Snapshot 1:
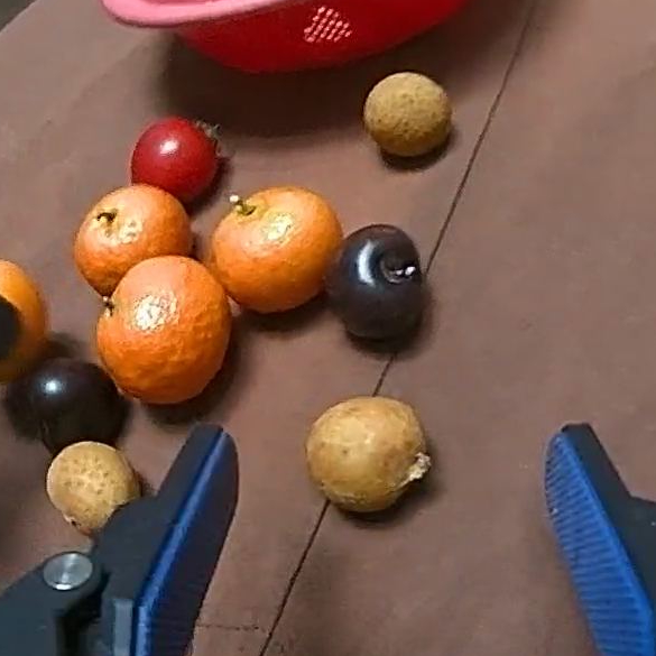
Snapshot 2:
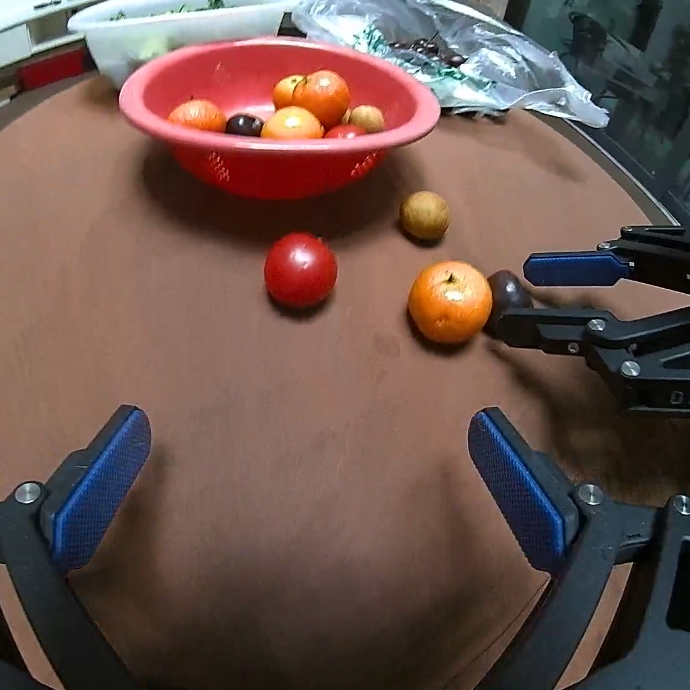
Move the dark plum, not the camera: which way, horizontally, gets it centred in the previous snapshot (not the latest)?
Right.

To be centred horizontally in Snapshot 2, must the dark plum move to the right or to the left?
Left.

